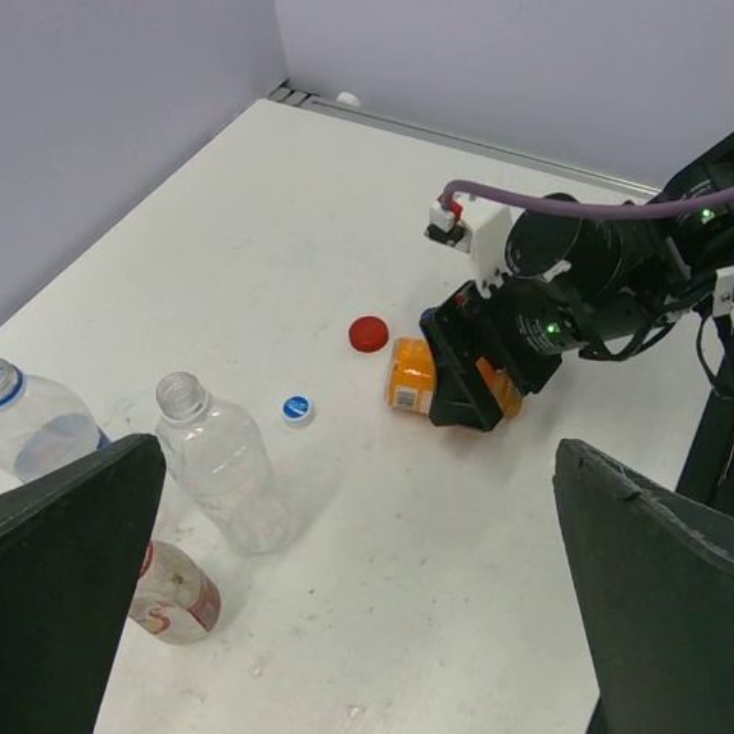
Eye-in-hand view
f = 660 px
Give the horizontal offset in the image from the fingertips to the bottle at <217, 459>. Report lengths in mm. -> 101 millimeters to the left
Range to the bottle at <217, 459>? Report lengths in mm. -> 429 millimeters
